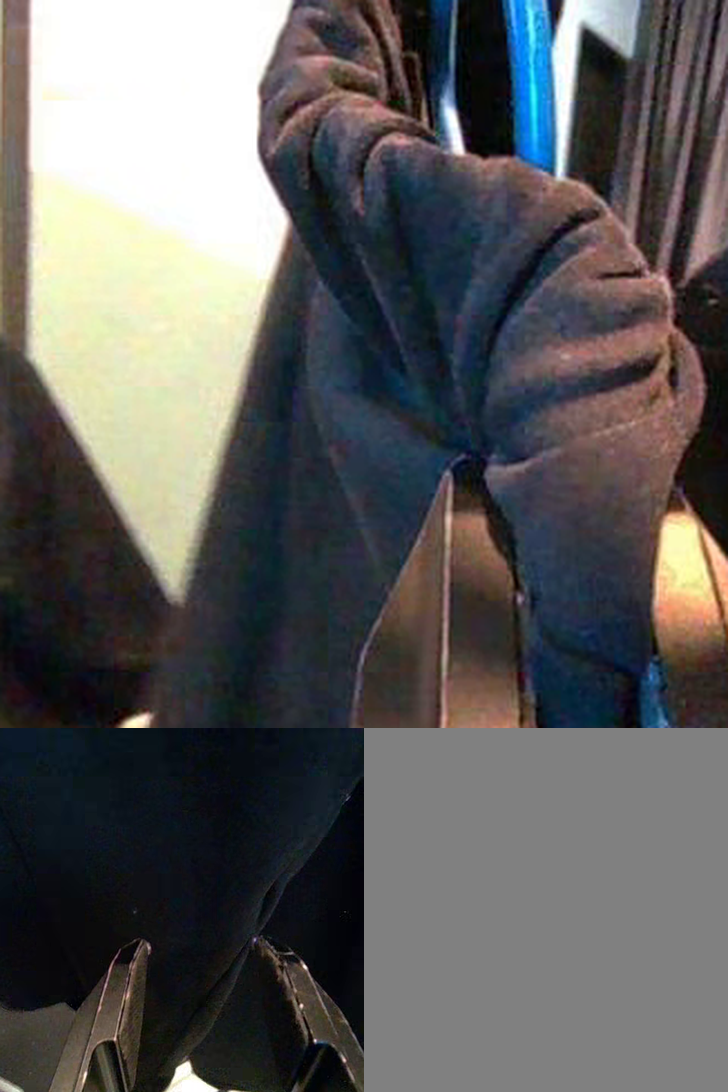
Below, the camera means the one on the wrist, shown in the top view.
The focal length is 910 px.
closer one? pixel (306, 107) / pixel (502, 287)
pixel (502, 287)
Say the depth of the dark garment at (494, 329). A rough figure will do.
4 in
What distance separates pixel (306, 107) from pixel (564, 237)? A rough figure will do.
2 in
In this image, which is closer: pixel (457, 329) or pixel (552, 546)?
pixel (552, 546)
